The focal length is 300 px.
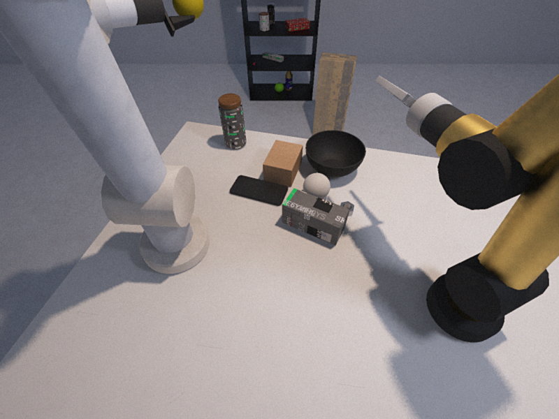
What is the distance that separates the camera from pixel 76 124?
13.92 inches

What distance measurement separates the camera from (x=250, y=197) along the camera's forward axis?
2.433 ft

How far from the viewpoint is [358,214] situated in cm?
71.4

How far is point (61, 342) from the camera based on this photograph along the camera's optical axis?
20.84 inches

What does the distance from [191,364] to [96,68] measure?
1.503 ft

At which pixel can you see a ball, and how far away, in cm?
[316, 185], 69.3 cm

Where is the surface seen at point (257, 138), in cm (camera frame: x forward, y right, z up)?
(90.5, -6.7, 21.7)

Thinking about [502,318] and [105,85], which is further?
[502,318]

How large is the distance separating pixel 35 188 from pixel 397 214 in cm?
223.6

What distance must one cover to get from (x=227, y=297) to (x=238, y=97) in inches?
20.08

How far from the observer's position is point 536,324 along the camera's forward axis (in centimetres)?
54.4

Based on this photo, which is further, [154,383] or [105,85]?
[154,383]

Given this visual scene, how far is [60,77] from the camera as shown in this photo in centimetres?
30.3

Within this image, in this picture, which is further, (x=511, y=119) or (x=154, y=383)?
(x=154, y=383)

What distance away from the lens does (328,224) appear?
0.616m

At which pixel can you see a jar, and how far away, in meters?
(232, 121), 0.793 meters

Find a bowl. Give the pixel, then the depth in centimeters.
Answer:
[335, 153], 84.0 centimeters

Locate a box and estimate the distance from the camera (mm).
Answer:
[282, 163], 745 mm

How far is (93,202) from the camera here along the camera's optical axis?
1848 millimetres

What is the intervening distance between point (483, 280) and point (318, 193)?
1.201ft

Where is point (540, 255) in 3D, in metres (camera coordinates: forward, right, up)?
(0.370, 0.326, -0.057)
